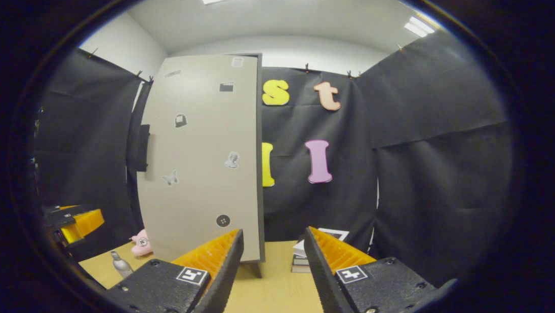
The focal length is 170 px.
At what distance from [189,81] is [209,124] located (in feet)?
0.616

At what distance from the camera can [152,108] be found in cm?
35.7

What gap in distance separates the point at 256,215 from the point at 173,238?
0.252 meters

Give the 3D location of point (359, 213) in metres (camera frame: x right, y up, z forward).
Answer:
(0.609, -0.460, 1.033)

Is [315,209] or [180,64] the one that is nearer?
[180,64]

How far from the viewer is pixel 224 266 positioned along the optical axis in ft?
0.257

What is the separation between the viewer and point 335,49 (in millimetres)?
1369

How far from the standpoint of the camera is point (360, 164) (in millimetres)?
1090

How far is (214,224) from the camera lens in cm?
35.1

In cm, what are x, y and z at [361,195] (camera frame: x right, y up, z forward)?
(61.4, -31.0, 105.1)

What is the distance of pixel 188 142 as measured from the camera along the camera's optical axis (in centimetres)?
36.9

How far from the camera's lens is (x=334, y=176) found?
1.091 m

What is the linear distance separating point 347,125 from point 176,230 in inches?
49.79

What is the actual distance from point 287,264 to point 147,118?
0.823m

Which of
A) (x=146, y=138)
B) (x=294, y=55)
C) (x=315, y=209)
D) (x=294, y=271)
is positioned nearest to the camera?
(x=146, y=138)

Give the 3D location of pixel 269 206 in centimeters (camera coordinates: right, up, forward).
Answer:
(-5.1, -37.8, 105.5)

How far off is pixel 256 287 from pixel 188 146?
23.92 inches

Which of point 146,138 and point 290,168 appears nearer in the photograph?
point 146,138

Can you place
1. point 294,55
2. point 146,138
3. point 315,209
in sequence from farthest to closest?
point 294,55
point 315,209
point 146,138

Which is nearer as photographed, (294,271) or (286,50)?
(294,271)

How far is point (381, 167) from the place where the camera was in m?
1.008

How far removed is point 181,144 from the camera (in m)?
0.365

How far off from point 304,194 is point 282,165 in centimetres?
27.2
